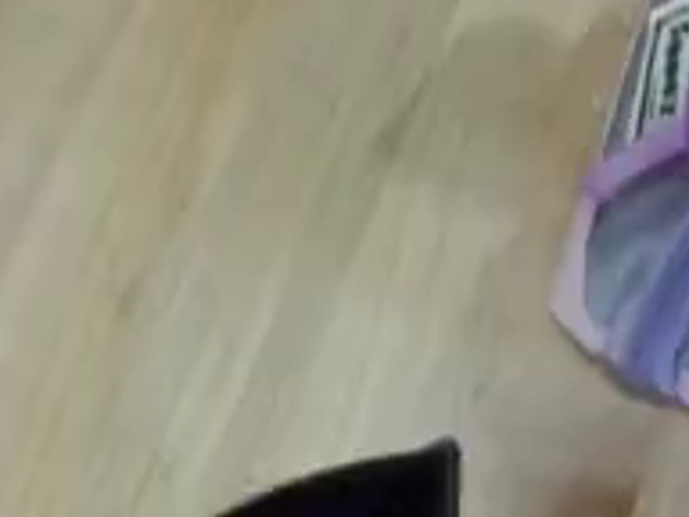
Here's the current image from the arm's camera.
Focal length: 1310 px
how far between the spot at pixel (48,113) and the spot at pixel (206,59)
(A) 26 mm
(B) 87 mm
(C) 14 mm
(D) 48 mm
D
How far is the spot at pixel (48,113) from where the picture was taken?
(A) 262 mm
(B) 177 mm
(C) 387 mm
C
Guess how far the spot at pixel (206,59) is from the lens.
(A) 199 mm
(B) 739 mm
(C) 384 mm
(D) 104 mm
C
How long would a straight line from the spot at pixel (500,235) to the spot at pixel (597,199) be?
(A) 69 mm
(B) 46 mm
B
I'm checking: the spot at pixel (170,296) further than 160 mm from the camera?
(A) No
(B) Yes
B
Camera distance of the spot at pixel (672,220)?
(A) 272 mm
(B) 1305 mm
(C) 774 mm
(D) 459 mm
A
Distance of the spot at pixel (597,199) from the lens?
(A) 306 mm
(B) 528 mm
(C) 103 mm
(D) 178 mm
A
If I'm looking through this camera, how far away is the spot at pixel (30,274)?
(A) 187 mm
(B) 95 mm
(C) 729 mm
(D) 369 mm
D
